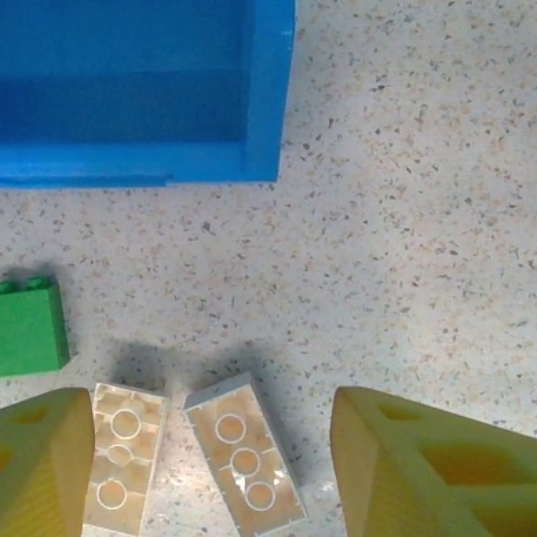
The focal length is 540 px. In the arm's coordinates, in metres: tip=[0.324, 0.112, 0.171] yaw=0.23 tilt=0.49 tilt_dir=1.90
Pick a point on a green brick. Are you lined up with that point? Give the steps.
Green brick: pixel (25, 327)
Spot straight below the gripper: (227, 297)
Gap right in the picture ≈ -0.091 m
Gap up in the picture ≈ -0.012 m
Picture right, in the arm's axes = (cos(yaw), sin(yaw)) = (cos(0.23), sin(0.23)) = (0.974, 0.228)
Picture up, in the arm's axes = (-sin(yaw), cos(yaw)) = (-0.228, 0.974)
Move = gap right × picture right + gap up × picture up = -0.091 × (0.974, 0.228) + (-0.012) × (-0.228, 0.974) = (-0.086, -0.032) m
New position = tip + move = (0.324, 0.112) + (-0.086, -0.032) = (0.238, 0.080) m
Distance to move = √((-0.086)² + (-0.032)²) = 0.092 m
Lined up (within 0.02 m)? 0.092 ≥ 0.02, so no
